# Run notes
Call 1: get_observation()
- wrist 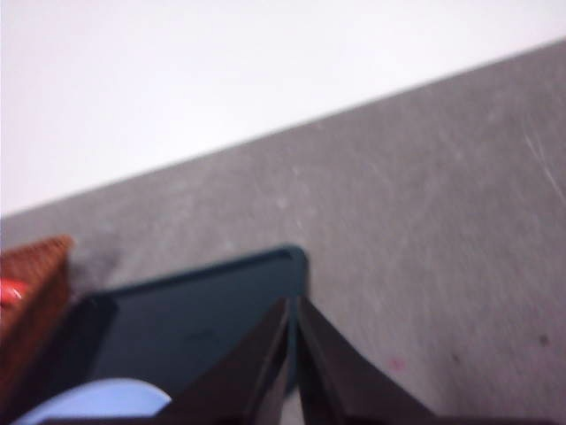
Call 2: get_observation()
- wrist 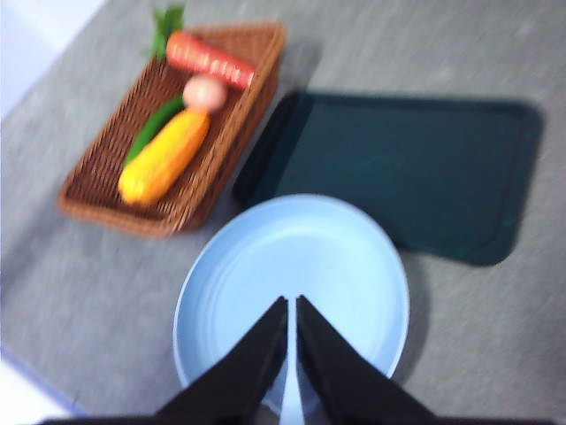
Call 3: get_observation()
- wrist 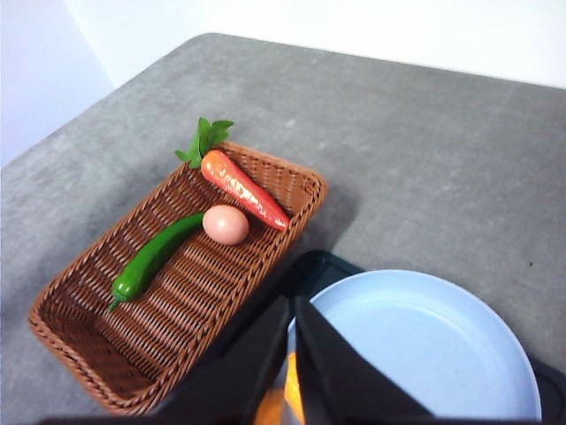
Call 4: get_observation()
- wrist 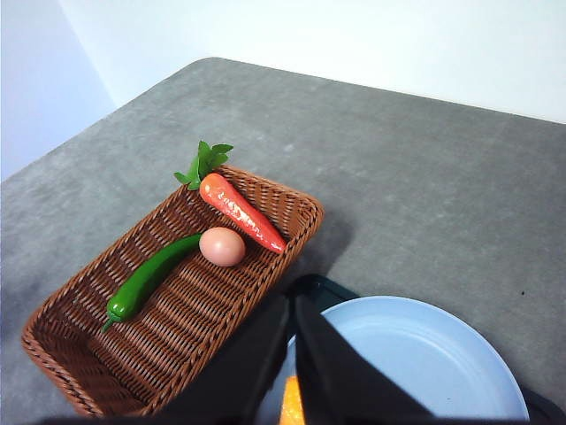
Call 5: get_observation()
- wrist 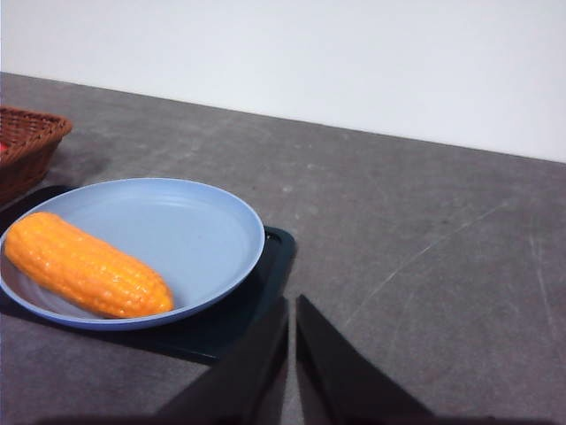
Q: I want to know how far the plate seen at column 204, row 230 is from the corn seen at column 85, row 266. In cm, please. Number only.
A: 12
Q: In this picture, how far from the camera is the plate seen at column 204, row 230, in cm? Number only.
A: 37
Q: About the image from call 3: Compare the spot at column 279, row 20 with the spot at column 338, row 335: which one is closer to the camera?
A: spot at column 338, row 335
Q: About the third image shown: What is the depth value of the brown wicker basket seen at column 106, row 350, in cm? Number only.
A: 39
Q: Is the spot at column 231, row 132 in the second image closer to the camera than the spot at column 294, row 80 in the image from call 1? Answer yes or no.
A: yes
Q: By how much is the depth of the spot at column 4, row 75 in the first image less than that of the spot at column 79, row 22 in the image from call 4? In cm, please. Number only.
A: 52
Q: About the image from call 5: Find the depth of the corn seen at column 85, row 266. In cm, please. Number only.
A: 26
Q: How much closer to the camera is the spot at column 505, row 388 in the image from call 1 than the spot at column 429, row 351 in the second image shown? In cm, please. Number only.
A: 6
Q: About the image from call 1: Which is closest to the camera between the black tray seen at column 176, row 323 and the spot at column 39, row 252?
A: black tray seen at column 176, row 323
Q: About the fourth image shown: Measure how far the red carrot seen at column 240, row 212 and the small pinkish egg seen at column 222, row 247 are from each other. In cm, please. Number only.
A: 5
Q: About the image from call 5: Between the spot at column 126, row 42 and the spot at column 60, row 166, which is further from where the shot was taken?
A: spot at column 126, row 42
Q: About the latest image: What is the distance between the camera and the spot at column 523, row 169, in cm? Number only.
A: 63
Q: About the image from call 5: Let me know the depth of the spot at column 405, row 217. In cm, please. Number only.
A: 46
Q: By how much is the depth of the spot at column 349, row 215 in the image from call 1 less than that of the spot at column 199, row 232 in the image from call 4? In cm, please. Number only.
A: 9
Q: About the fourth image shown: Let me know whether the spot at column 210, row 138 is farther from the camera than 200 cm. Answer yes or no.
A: no
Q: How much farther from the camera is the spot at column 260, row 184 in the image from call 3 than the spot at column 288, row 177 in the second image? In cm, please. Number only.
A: 7
